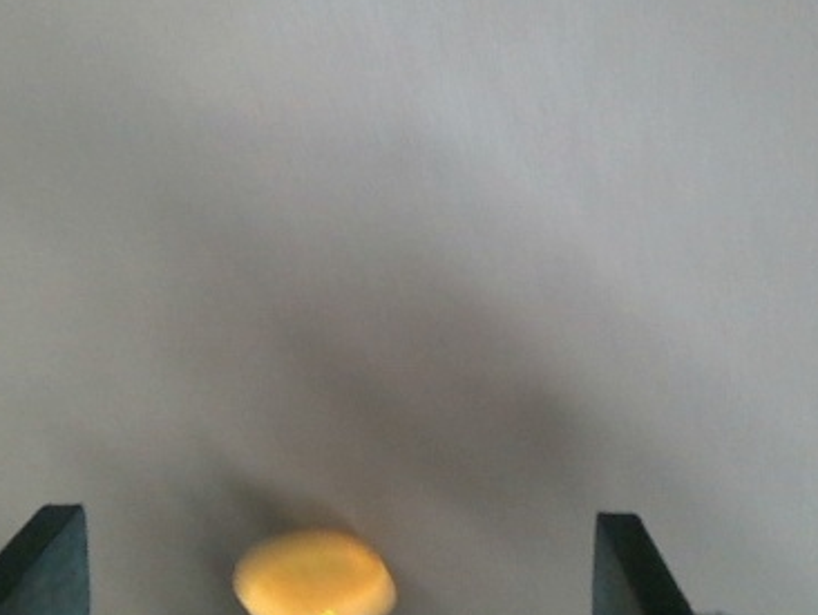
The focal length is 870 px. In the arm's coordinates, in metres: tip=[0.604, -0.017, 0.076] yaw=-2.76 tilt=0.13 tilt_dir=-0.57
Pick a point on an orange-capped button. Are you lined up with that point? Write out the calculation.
Orange-capped button: at (307, 584)
Spot straight below the gripper: (384, 430)
Offset right in the picture ~ -0.019 m
Offset up in the picture ~ -0.037 m
Picture right, in the arm's axes = (cos(yaw), sin(yaw)) = (cos(-2.76), sin(-2.76)) = (-0.928, -0.372)
Picture up, in the arm's axes = (-sin(yaw), cos(yaw)) = (0.372, -0.928)
Move = offset right * picture right + offset up * picture up = -0.019 * (-0.928, -0.372) + (-0.037) * (0.372, -0.928) = (0.004, 0.041) m
Goal = tip + move = (0.604, -0.017) + (0.004, 0.041) = (0.608, 0.024) m
Length of the move = sqrt(0.004**2 + 0.041**2) = 0.041 m
Lined up (within 0.02 m)? 0.041 >= 0.02, so no
